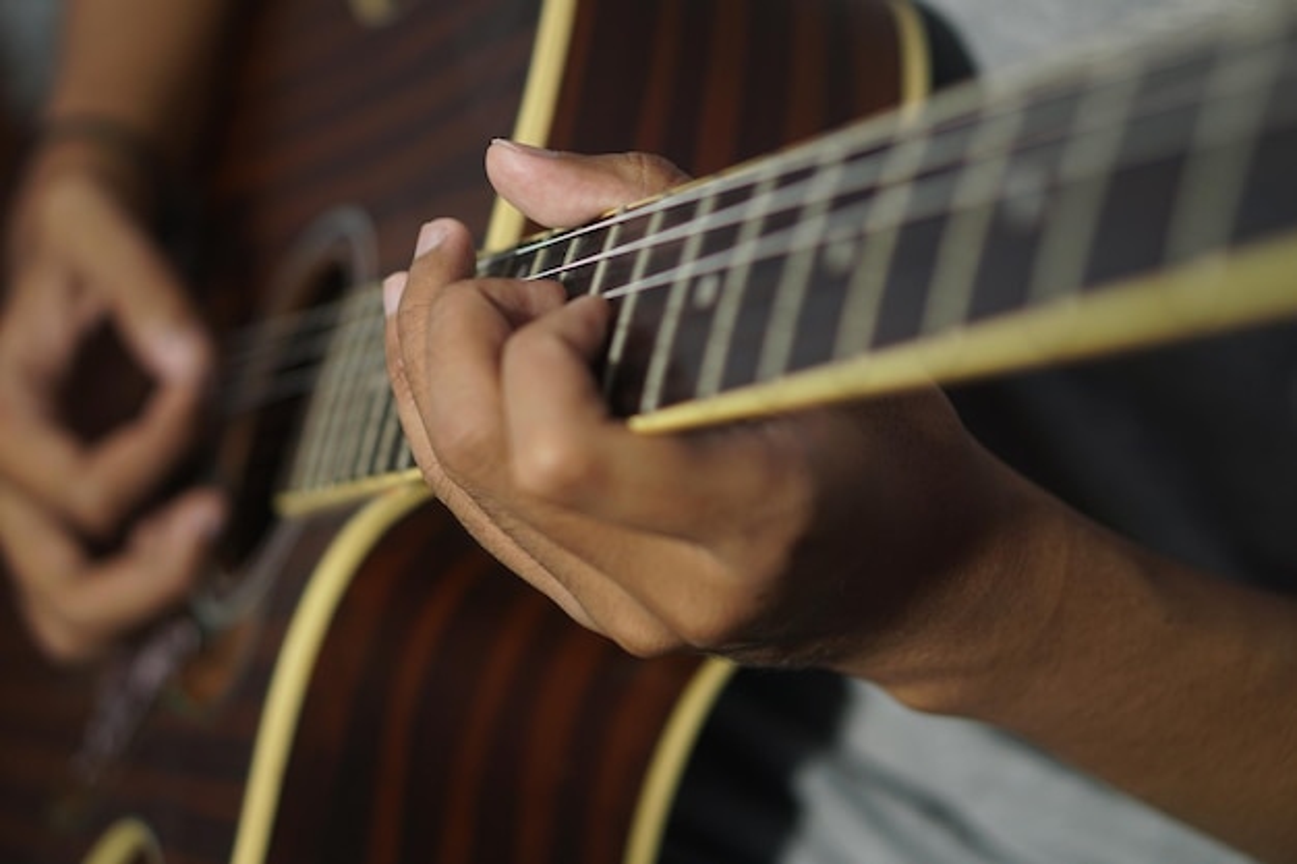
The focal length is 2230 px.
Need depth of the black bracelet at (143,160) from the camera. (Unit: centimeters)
76.9

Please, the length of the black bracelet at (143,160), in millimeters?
63

